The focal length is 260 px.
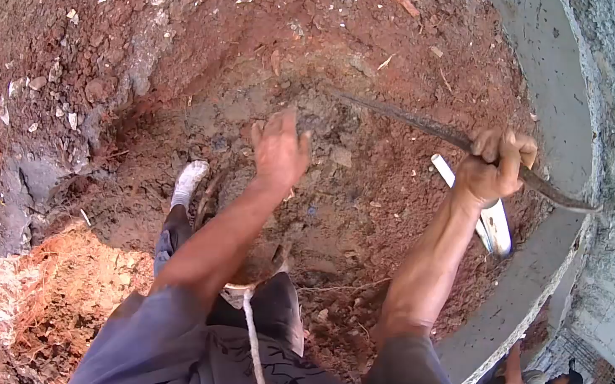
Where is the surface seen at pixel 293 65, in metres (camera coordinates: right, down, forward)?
(-0.037, -0.373, 0.699)

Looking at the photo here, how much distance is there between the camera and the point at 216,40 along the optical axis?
44.5 cm

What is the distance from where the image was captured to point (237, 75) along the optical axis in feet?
2.202

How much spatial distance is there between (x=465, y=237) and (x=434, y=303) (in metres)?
0.096

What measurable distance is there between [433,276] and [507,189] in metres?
0.142

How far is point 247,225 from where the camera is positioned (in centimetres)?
33.7

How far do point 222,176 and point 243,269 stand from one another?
0.397m

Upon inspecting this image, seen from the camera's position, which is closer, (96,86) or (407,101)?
(96,86)

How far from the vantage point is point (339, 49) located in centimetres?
66.2

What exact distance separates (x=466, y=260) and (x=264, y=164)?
27.13 inches

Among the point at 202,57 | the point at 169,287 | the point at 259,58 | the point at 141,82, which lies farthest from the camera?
the point at 259,58

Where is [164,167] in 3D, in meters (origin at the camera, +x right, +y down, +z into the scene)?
(-0.529, -0.094, 0.858)

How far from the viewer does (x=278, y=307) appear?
0.667 m

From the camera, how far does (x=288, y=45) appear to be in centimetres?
63.8

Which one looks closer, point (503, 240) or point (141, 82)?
point (141, 82)

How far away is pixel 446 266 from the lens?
0.284 metres

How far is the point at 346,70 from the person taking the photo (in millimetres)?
716

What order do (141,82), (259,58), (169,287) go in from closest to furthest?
(169,287)
(141,82)
(259,58)

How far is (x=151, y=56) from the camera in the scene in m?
0.317

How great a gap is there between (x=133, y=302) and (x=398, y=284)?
1.056ft

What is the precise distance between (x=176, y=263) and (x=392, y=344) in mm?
282

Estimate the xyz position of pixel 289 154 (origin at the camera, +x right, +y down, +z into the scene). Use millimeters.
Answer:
(-27, -56, 385)
